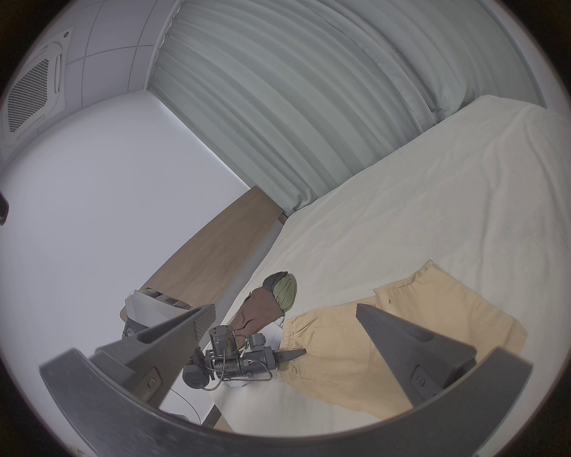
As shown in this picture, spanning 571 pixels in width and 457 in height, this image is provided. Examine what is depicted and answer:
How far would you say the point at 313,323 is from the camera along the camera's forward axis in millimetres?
340

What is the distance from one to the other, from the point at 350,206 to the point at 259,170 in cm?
95.1

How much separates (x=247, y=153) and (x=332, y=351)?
1479 millimetres

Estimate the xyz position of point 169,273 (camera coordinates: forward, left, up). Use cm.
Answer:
(78.7, 70.3, -26.9)

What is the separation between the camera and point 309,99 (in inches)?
34.20

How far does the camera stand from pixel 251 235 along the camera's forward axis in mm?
1254

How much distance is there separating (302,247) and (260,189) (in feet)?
3.009

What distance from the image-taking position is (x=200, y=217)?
1119mm

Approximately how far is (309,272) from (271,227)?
875 mm

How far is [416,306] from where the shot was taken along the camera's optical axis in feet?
0.711

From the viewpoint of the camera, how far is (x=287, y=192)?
56.17 inches

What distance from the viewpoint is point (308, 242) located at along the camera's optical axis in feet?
2.669

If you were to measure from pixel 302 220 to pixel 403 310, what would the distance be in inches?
38.35

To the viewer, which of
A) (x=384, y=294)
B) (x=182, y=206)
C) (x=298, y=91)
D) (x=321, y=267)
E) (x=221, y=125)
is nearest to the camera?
(x=384, y=294)

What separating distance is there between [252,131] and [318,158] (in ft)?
2.011

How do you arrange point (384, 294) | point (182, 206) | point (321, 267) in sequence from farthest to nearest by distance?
point (182, 206) > point (321, 267) > point (384, 294)

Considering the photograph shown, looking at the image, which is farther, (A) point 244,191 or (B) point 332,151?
(A) point 244,191

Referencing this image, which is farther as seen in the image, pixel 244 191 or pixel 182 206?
pixel 244 191

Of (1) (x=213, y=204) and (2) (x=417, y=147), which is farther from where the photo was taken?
(1) (x=213, y=204)

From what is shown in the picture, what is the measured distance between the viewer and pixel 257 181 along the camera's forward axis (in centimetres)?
143.8

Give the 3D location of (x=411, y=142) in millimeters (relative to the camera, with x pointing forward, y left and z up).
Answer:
(736, -818, 560)

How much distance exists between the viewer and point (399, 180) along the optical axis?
56.9cm

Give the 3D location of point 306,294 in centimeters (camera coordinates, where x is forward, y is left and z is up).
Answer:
(51.0, -7.6, -22.7)
